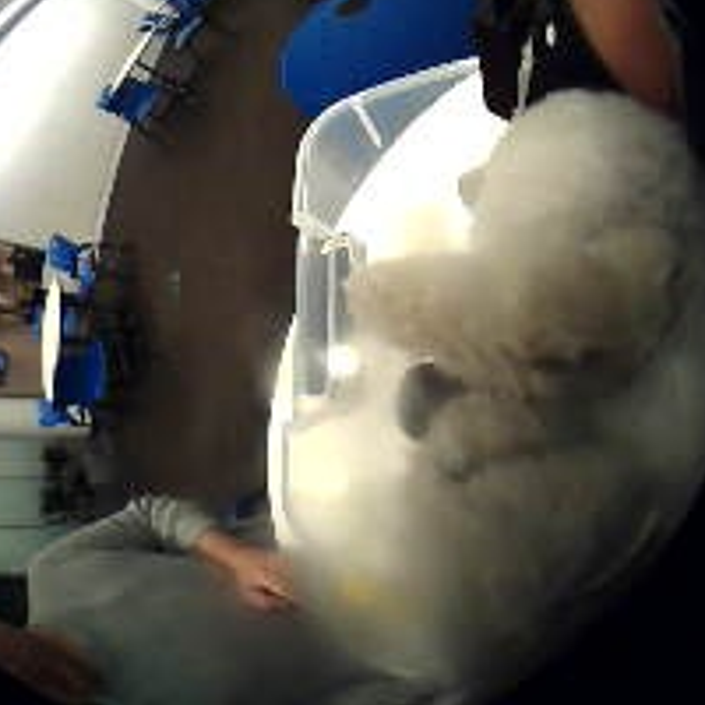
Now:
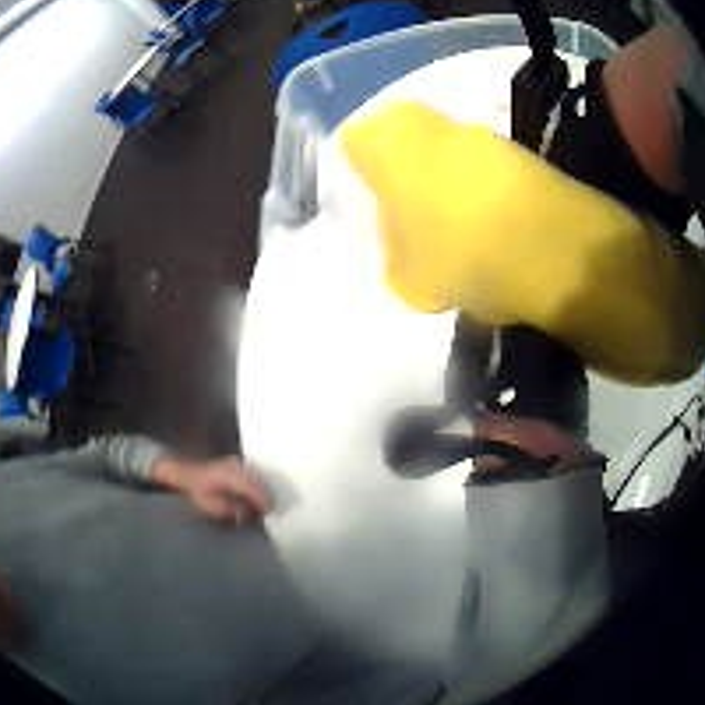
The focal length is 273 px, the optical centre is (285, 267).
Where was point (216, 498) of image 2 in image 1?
[255, 592]
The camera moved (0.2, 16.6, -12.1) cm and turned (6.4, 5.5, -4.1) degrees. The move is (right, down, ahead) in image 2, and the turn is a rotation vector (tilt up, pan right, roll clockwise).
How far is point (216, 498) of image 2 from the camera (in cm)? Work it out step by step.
Match in image 1: (255, 592)
Lens distortion: too large to triangulate
Depth ≈ 26.9 cm
